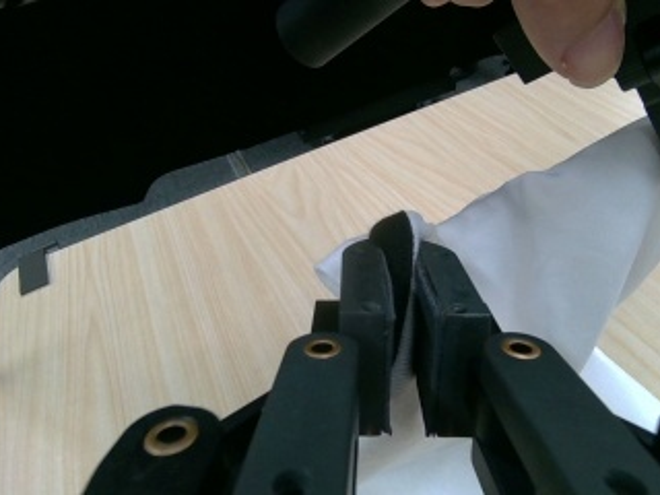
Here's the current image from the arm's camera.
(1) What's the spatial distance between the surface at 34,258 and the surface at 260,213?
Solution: 18.8 cm.
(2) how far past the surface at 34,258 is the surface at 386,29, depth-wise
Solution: 99.0 cm.
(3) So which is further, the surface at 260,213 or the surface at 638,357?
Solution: The surface at 260,213.
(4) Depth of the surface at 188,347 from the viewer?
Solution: 29.6 cm.
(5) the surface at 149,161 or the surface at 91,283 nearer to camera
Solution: The surface at 91,283.
